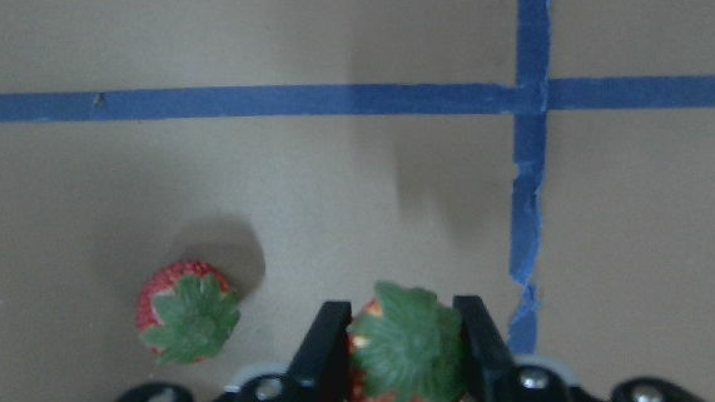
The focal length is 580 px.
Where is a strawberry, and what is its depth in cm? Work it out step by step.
Location: (185, 316)
Endpoints: (137, 311), (238, 311)
Span in the image = 238 - 137 = 101 px
Actual span ≈ 3.0 cm
Distance = focal length * actual span / span in the image = 580 * 3.0 / 101 = 17.2 cm
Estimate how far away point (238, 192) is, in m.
0.19
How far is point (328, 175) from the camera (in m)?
0.19
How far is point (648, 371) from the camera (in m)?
0.19
